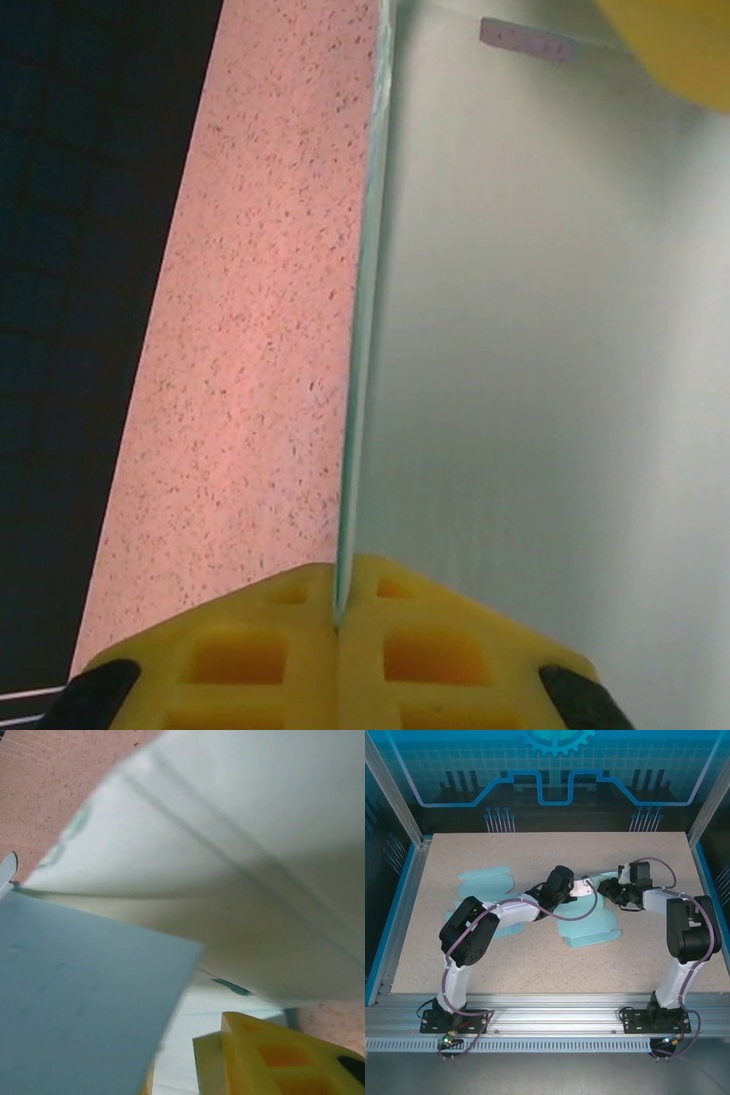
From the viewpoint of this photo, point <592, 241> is 16.7 centimeters away.
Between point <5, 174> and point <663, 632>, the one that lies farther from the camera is point <5, 174>.
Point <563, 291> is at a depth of 16.4 centimeters.
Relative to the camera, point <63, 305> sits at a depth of 37.3 centimeters.
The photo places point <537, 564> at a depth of 15.7 centimeters.
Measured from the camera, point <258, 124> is 34.2 centimeters away.
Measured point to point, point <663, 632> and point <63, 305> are 34.8 centimeters apart.
